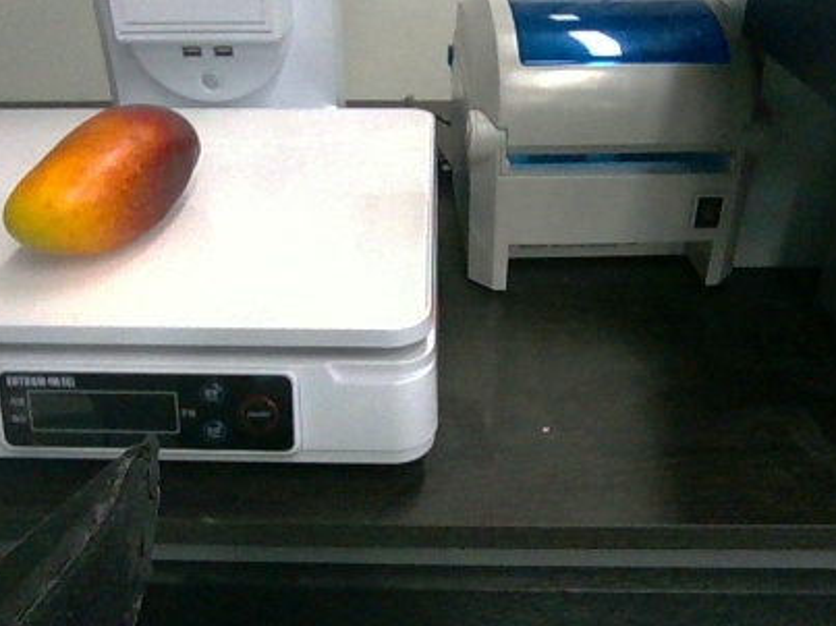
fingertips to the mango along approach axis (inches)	11
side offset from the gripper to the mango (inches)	left by 6
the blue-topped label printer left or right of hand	right
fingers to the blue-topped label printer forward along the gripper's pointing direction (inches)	16
